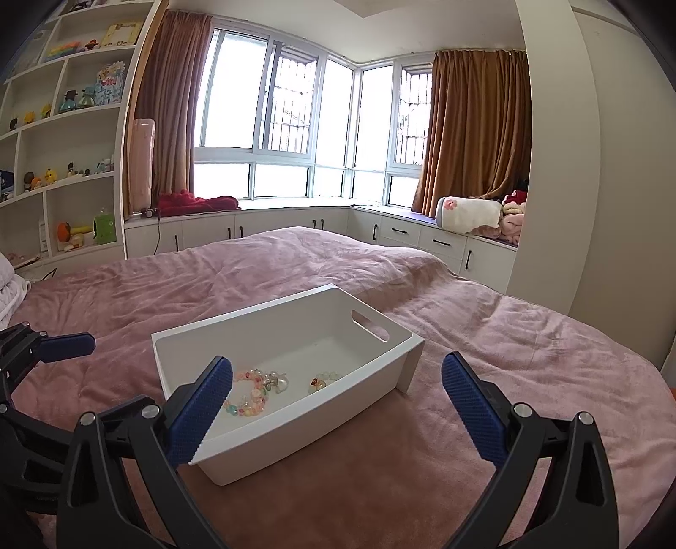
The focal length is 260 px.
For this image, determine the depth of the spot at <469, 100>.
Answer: 162 cm
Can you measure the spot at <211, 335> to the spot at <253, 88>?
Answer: 243 cm
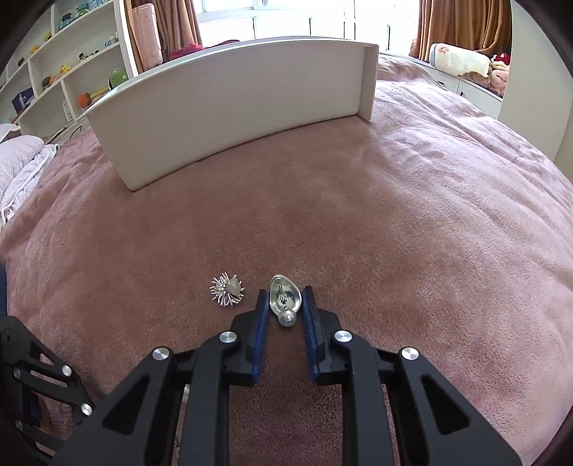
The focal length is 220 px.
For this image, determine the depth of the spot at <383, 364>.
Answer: 7 cm
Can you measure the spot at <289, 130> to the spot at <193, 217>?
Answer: 14 cm
